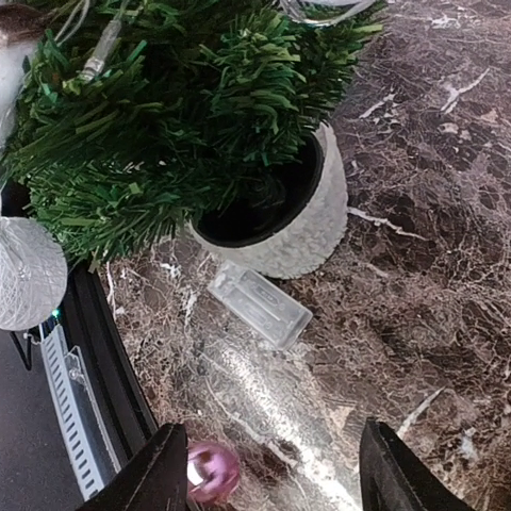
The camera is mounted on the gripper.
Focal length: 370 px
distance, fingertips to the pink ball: 0.14 m.
